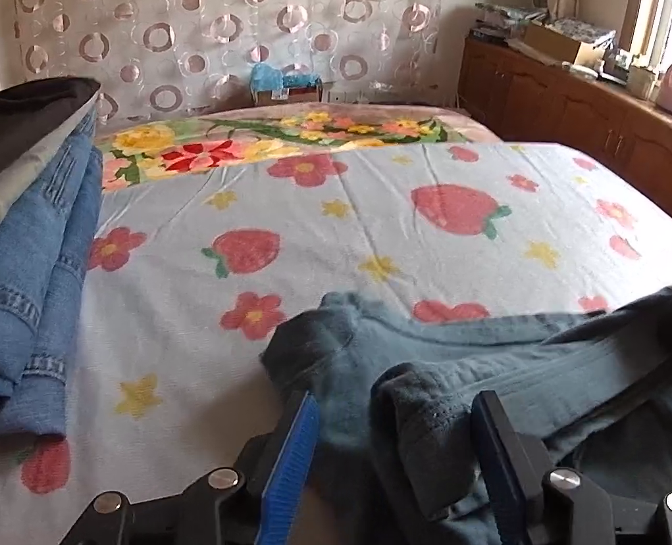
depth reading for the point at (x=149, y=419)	16cm
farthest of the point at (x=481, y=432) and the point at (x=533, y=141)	the point at (x=533, y=141)
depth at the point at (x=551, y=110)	136cm
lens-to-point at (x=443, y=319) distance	21cm
